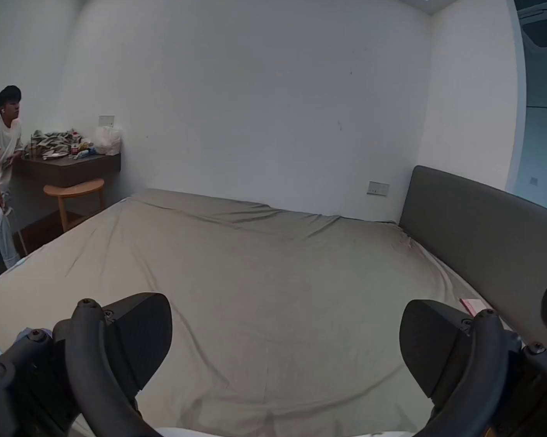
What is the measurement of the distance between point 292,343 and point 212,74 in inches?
60.72

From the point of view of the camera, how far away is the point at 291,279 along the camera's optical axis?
0.820m

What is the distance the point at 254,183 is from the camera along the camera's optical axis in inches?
59.16

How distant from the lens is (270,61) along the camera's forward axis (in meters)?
1.202

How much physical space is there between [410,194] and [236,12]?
1846 millimetres

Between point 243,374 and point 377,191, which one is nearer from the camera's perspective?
point 243,374

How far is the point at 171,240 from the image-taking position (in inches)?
36.59

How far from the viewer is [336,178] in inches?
58.38

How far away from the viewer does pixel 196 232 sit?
1040 mm

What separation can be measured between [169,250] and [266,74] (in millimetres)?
1203

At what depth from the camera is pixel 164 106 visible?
4.303 feet

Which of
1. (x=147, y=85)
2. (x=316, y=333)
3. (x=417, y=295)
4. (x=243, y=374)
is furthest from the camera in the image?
(x=147, y=85)

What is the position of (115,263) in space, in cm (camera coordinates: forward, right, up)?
(68.5, -59.0, -18.1)

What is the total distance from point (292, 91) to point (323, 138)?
384 mm

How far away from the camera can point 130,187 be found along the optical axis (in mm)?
1532

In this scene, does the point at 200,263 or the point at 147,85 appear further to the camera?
the point at 147,85

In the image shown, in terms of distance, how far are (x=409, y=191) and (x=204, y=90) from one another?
164.9cm

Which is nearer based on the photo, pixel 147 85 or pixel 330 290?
pixel 330 290

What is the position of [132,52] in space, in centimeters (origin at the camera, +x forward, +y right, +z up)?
(114.1, -112.0, 122.9)

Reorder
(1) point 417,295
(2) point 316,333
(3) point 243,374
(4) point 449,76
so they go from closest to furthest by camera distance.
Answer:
1. (3) point 243,374
2. (2) point 316,333
3. (1) point 417,295
4. (4) point 449,76

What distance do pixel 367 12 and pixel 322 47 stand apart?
508 mm

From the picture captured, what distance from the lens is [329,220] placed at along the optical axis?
146.9 cm

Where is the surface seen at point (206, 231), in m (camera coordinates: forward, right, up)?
(1.064, -0.330, -0.068)
